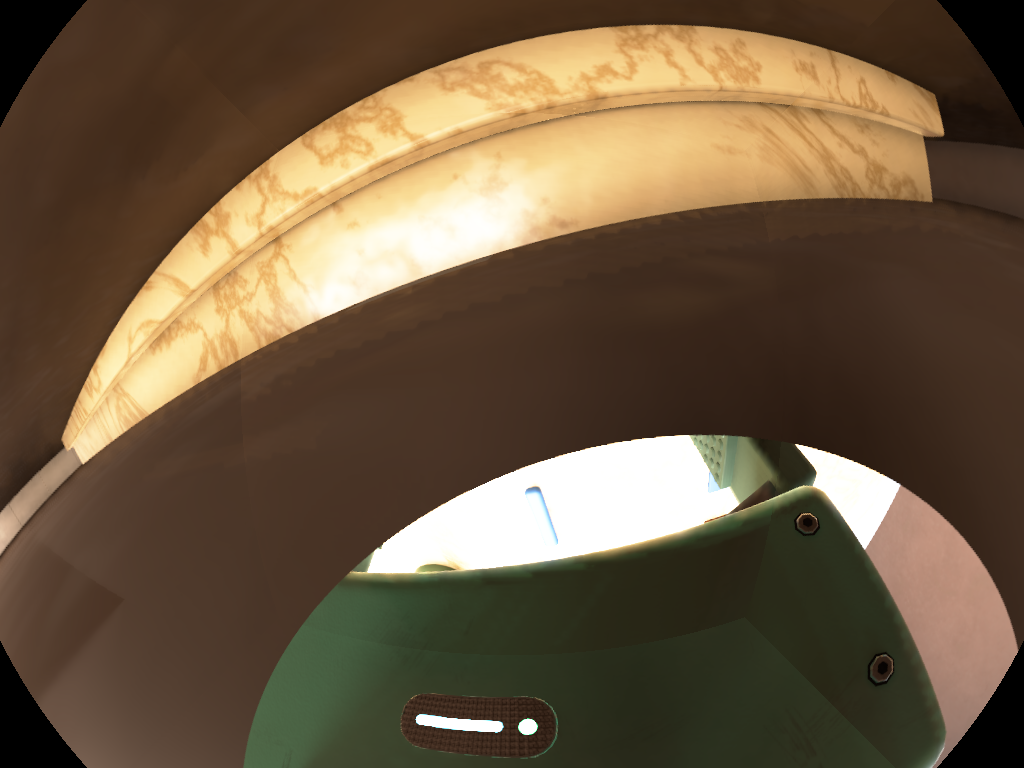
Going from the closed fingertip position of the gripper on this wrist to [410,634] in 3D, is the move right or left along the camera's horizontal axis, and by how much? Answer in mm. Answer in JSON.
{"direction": "left", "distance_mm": 21}

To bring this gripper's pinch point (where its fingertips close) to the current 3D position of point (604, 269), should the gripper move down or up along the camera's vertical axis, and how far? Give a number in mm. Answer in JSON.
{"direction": "up", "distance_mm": 23}

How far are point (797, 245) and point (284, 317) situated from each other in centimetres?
32.9

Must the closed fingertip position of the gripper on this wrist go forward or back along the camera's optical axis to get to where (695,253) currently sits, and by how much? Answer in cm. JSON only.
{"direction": "back", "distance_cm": 8.7}

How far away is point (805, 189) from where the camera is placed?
17.6cm

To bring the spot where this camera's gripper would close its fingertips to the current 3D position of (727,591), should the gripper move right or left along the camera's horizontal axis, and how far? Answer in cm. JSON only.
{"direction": "right", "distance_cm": 1.9}

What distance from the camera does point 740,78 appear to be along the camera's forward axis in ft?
0.404

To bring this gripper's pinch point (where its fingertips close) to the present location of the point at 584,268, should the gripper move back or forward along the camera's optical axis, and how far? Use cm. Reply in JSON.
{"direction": "back", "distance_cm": 7.4}

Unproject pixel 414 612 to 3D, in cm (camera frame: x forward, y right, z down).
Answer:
(4.2, -1.4, 3.4)

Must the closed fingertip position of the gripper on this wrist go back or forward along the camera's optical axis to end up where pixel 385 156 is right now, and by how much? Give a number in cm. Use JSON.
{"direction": "forward", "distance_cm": 2.1}

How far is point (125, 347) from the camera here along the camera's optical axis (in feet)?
0.781

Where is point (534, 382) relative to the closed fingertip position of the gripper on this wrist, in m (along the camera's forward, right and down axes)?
(-0.117, -0.005, 0.000)

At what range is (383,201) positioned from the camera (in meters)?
0.210

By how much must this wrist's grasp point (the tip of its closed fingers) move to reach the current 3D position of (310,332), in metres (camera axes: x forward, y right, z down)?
(0.019, -0.117, -0.028)

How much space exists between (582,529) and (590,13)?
43.0cm

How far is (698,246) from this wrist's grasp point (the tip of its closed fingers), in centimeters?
9.3

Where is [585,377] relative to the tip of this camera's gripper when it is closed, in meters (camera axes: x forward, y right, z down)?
(-0.119, -0.001, -0.001)

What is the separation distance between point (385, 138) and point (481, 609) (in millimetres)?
227

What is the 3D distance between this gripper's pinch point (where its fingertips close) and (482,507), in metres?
0.228

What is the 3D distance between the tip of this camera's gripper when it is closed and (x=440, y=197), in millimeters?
153
